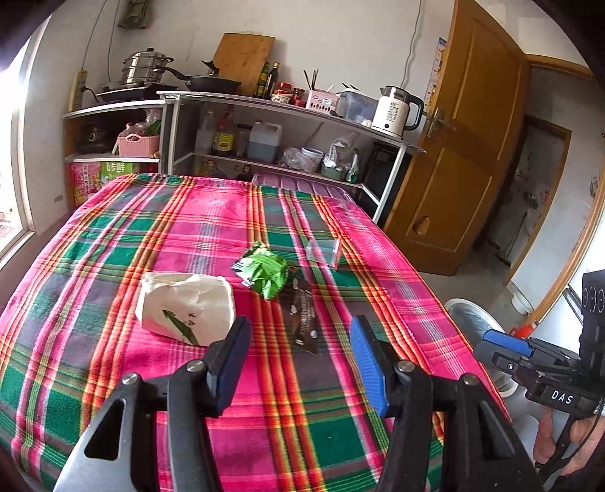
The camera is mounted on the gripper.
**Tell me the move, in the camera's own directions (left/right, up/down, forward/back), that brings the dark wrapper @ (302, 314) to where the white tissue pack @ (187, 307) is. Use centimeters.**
Left: 9.2cm, up: 1.5cm, back: 5.4cm.

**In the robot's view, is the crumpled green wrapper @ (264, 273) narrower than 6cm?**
Yes.

